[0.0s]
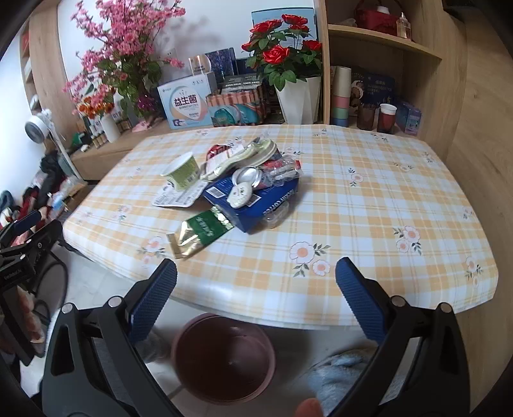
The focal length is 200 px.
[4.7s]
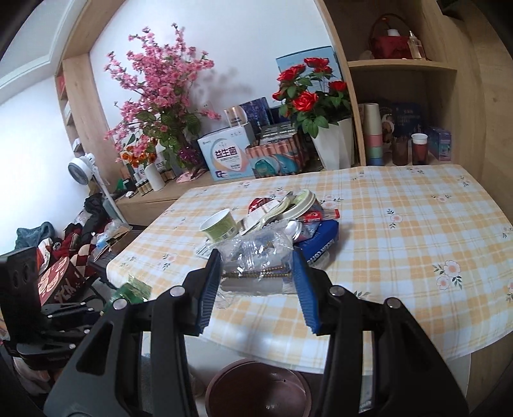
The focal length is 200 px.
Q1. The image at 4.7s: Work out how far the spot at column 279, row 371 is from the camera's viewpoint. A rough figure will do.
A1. Around 0.39 metres.

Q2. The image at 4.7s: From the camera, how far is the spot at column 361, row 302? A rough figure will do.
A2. Around 0.07 metres.

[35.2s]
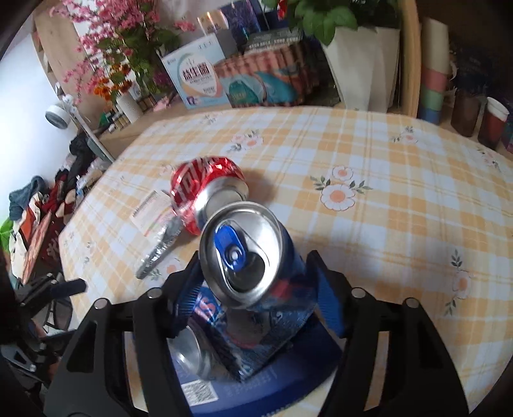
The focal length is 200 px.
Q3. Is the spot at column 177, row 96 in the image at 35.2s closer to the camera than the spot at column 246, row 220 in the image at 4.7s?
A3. No.

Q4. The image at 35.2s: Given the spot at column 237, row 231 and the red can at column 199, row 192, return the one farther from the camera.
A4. The red can at column 199, row 192.

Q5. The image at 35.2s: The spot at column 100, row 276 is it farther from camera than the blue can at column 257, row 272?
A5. Yes.

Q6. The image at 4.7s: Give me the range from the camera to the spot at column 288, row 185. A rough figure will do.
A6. Around 0.65 metres.

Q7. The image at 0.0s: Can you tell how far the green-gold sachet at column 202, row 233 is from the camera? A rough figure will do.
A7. Around 0.33 metres.

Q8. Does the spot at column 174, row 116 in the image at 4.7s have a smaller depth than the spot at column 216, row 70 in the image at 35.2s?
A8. No.

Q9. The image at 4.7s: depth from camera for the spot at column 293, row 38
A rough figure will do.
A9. Around 0.70 metres.

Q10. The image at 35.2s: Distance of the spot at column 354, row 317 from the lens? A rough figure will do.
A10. Around 0.06 metres.

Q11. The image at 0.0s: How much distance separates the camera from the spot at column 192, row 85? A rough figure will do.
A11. Around 0.69 metres.

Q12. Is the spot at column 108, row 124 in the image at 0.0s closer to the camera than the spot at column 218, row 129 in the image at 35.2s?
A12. No.

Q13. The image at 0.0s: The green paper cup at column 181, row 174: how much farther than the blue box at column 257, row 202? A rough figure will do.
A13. Around 0.06 metres.

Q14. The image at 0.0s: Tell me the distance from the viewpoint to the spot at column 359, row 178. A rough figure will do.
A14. Around 0.40 metres.

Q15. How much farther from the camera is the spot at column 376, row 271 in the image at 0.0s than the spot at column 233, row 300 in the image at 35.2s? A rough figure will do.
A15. 0.16 metres.

